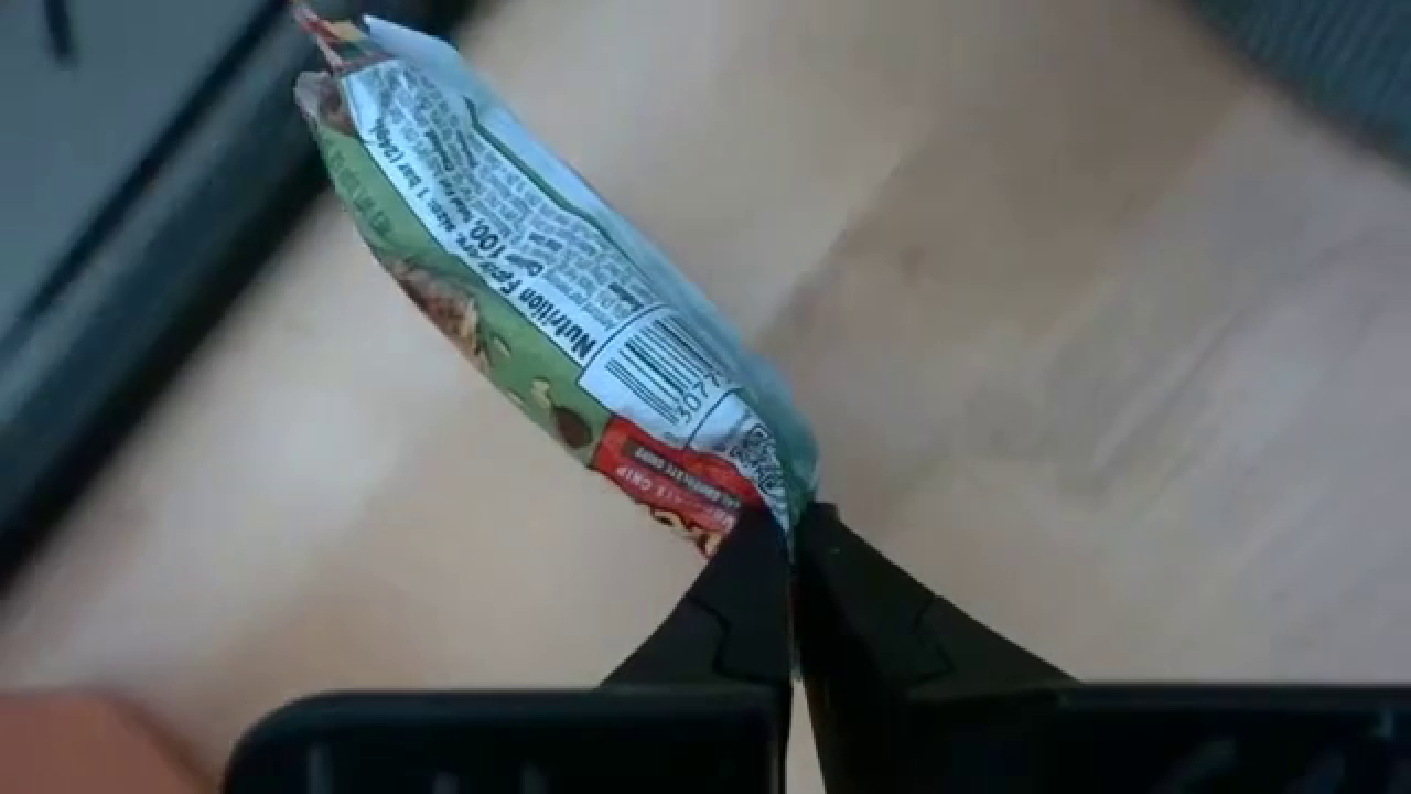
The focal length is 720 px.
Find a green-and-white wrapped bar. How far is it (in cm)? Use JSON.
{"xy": [552, 309], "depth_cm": 10.9}
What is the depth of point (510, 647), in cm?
16.1
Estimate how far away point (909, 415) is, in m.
0.15
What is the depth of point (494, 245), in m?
0.11
